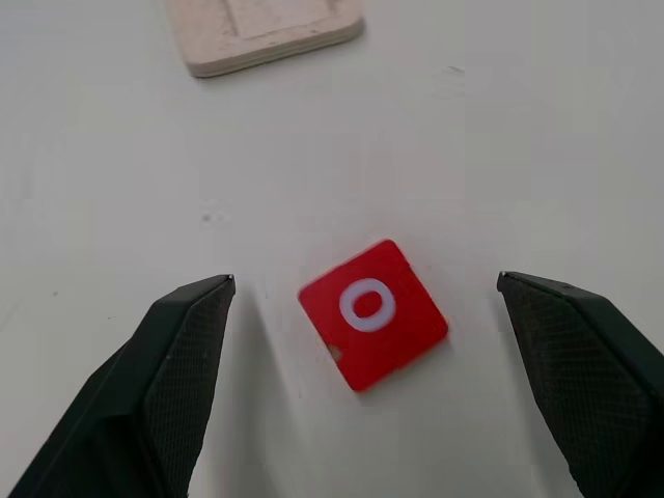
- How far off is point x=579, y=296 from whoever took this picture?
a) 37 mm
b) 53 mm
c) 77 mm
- c
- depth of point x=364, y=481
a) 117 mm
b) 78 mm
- a
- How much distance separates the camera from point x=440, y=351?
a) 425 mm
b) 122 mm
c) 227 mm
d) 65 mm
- b
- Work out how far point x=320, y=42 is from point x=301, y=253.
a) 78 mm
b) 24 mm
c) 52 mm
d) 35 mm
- a
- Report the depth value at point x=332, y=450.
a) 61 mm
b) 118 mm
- b
